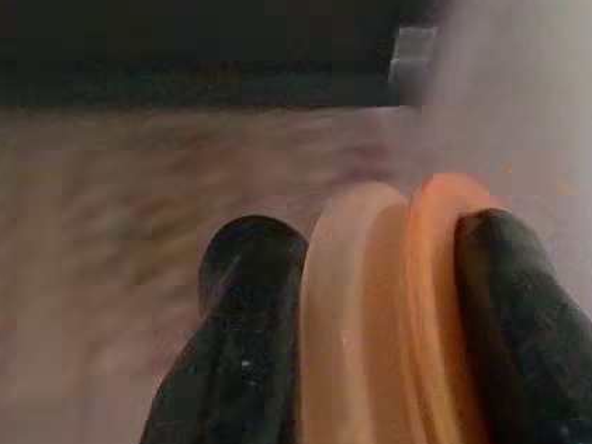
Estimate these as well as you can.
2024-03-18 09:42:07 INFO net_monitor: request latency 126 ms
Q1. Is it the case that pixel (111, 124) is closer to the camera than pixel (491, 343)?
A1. no

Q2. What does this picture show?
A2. A blurry close-up shows two black gripper fingers on either side of a rounded, pale and orange object.

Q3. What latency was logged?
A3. The logged request latency was 126 ms.

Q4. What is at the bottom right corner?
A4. A black gripper finger

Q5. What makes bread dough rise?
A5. Yeast

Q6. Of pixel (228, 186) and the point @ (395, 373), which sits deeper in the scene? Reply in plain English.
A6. Looking at pixel (228, 186) and the point @ (395, 373), the one further back is pixel (228, 186).

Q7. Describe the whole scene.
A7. Two dark gripper fingers reach in from the bottom, with a smooth cream and orange object between them. Behind them is a blurred, mottled brownish surface, with a dark band along the top and a pale grey area on the right. The image is dim and smeared by motion.

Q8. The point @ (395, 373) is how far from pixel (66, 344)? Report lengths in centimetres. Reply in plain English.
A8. The 3D distance between pixel (66, 344) and the point @ (395, 373) comes to 86.9 cm.

